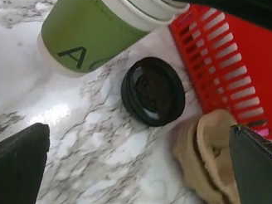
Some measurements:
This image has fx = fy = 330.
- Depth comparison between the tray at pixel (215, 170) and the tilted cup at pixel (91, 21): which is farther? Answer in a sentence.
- As for the tray at pixel (215, 170) and the tilted cup at pixel (91, 21), the farther away is the tray.
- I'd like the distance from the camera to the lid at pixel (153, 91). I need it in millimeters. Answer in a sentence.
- The distance between the lens and the lid at pixel (153, 91) is 438 mm.
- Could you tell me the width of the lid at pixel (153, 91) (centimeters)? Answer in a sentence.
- The lid at pixel (153, 91) has a width of 9.0 cm.
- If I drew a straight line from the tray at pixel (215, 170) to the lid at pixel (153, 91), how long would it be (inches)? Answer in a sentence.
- A string stretched from the tray at pixel (215, 170) to the lid at pixel (153, 91) would measure 5.1 in.
